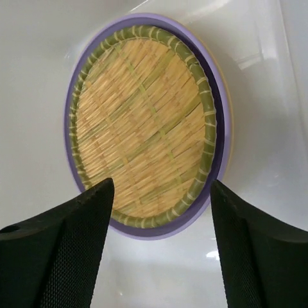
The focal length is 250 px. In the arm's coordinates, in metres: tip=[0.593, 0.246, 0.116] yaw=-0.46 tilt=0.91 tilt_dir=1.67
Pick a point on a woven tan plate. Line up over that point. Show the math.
Woven tan plate: at (143, 122)
Going straight down, the gripper lands at: (199, 171)
Error right in the picture ≈ -0.066 m
Error up in the picture ≈ 0.034 m
Picture right, in the arm's axes = (cos(yaw), sin(yaw)) = (cos(-0.46), sin(-0.46)) = (0.896, -0.444)
Picture up, in the arm's axes = (-sin(yaw), cos(yaw)) = (0.444, 0.896)
Move = error right * picture right + error up * picture up = -0.066 * (0.896, -0.444) + 0.034 * (0.444, 0.896) = (-0.044, 0.060) m
Target = tip + move = (0.593, 0.246) + (-0.044, 0.060) = (0.549, 0.306) m
Distance to move = sqrt((-0.044)^2 + 0.060^2) = 0.074 m
Lined up before the move (within 0.02 m)? 0.074 >= 0.02, so no
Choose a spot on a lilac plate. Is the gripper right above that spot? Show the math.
Lilac plate: at (153, 230)
Going straight down, the gripper lands at: (199, 171)
Error right in the picture ≈ -0.045 m
Error up in the picture ≈ -0.058 m
Picture right, in the arm's axes = (cos(yaw), sin(yaw)) = (cos(-0.46), sin(-0.46)) = (0.896, -0.444)
Picture up, in the arm's axes = (-sin(yaw), cos(yaw)) = (0.444, 0.896)
Move = error right * picture right + error up * picture up = -0.045 * (0.896, -0.444) + (-0.058) * (0.444, 0.896) = (-0.066, -0.032) m
Target = tip + move = (0.593, 0.246) + (-0.066, -0.032) = (0.527, 0.214) m
Distance to move = sqrt((-0.066)^2 + (-0.032)^2) = 0.073 m
Lined up (within 0.02 m)? 0.073 >= 0.02, so no
